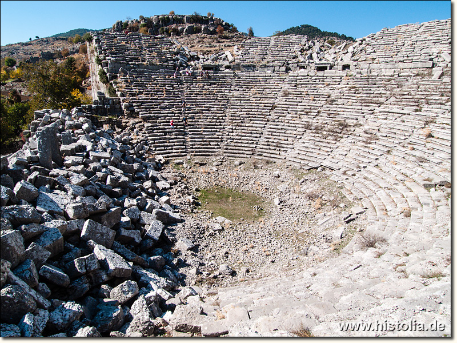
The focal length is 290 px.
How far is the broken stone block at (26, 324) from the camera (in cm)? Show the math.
Edge pixels: (28, 313), (27, 337)
Real span ≈ 30.4 cm
Apparent span = √((28 − 27)² + (337 − 313)²) = 24 px
Distance from the camera = focal length × real span / apparent span = 290 × 30.4 / 24 = 367.3 cm
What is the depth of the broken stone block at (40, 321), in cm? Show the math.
Edge pixels: (40, 308), (40, 335)
Real span ≈ 35.9 cm
Apparent span = 335 − 308 = 27 px
Distance from the camera = focal length × real span / apparent span = 290 × 35.9 / 27 = 385.6 cm
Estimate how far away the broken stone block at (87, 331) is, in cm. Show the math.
Edge pixels: (74, 335), (101, 335)
Real span ≈ 35.3 cm
Apparent span = 101 − 74 = 27 px
Distance from the camera = focal length × real span / apparent span = 290 × 35.3 / 27 = 379.1 cm
